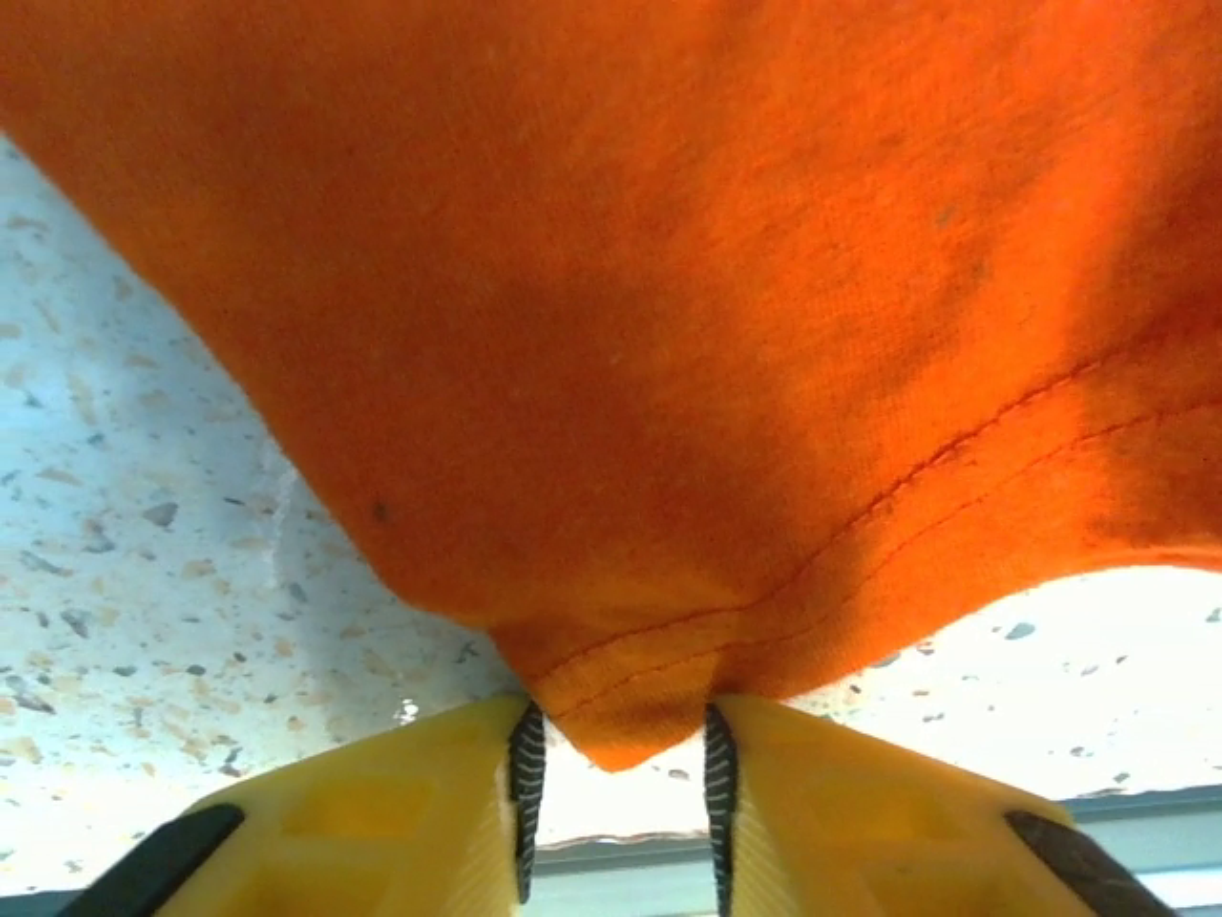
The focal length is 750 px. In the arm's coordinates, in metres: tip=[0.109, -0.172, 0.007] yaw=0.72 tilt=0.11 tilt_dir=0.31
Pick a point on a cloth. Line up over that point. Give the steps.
Cloth: at (707, 344)
Spot straight below the gripper: (621, 730)
Gap right in the picture: about 0.008 m
Gap up in the picture: about 0.052 m
Picture right, in the arm's axes = (cos(yaw), sin(yaw)) = (cos(0.72), sin(0.72)) = (0.752, 0.659)
Picture up, in the arm's axes = (-sin(yaw), cos(yaw)) = (-0.659, 0.752)
Move = gap right * picture right + gap up * picture up = 0.008 * (0.752, 0.659) + 0.052 * (-0.659, 0.752) = (-0.028, 0.044) m
New position = tip + move = (0.109, -0.172) + (-0.028, 0.044) = (0.081, -0.128) m
Length of the move = sqrt((-0.028)^2 + 0.044^2) = 0.052 m
Lined up already (within 0.02 m)? 0.052 >= 0.02, so no
